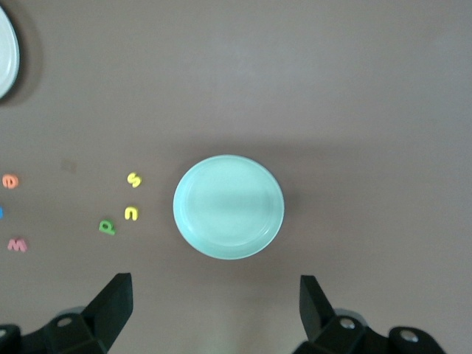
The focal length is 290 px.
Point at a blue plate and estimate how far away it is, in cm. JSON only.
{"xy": [228, 199], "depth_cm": 53.0}
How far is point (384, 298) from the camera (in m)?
0.565
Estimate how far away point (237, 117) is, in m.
0.495
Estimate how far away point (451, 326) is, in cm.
57.0
